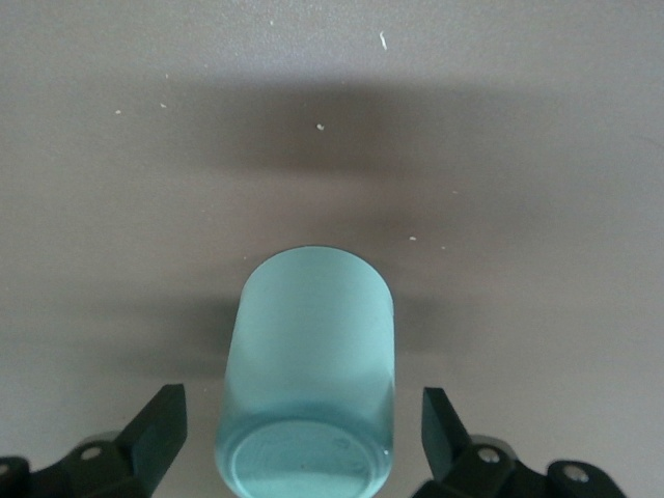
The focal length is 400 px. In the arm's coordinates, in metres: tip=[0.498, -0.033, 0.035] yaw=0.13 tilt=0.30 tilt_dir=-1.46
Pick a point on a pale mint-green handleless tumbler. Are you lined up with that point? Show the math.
Pale mint-green handleless tumbler: pixel (307, 407)
Where the gripper would land: (312, 337)
Gap right in the image ≈ 0.003 m
Gap up in the image ≈ 0.036 m, after correcting for the viewing angle (in raw pixels, the point is below the landing spot)
Image right, in the arm's axes = (cos(yaw), sin(yaw)) = (cos(0.13), sin(0.13)) = (0.992, 0.130)
Image up, in the arm's axes = (-sin(yaw), cos(yaw)) = (-0.130, 0.992)
Move = gap right · image right + gap up · image up = 0.003 · (0.992, 0.130) + 0.036 · (-0.130, 0.992) = (-0.002, 0.036) m
Goal = tip + move = (0.498, -0.033) + (-0.002, 0.036) = (0.496, 0.003) m
Length of the move = √((-0.002)² + 0.036²) = 0.036 m
Lined up (within 0.02 m)? 0.036 ≥ 0.02, so no
